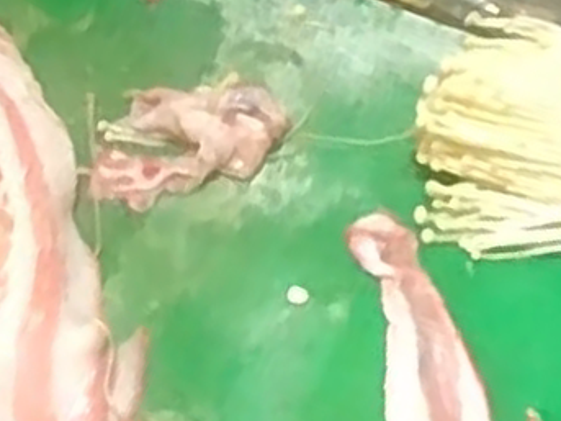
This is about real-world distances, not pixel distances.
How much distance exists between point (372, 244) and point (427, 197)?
2.9 cm

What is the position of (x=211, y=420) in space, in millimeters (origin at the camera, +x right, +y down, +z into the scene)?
(-22, 66, 358)

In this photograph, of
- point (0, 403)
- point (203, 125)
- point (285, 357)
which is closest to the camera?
point (0, 403)

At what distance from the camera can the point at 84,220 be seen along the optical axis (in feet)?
1.30

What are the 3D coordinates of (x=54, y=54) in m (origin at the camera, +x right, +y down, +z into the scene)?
(-0.090, -0.062, 0.451)

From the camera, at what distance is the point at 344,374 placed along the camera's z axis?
0.37m

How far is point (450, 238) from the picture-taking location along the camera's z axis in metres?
0.41

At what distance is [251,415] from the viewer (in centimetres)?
36.0

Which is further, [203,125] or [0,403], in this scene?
[203,125]

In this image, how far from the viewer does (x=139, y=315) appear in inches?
14.89

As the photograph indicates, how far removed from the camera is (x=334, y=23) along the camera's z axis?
0.47 m

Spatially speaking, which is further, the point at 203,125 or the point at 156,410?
the point at 203,125

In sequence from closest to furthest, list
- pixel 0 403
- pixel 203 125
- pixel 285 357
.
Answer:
pixel 0 403, pixel 285 357, pixel 203 125

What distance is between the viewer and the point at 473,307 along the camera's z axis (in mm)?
391

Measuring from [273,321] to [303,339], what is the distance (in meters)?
0.01

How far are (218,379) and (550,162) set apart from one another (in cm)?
13.7

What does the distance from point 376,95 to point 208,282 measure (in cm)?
10.9

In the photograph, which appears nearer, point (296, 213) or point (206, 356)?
point (206, 356)

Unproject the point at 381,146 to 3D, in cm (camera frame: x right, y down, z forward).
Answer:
(3.7, -2.3, 43.1)

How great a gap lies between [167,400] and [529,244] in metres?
0.14

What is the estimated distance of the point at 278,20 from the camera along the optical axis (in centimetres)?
46.9

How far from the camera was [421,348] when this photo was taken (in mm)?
376

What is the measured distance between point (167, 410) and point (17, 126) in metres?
0.11
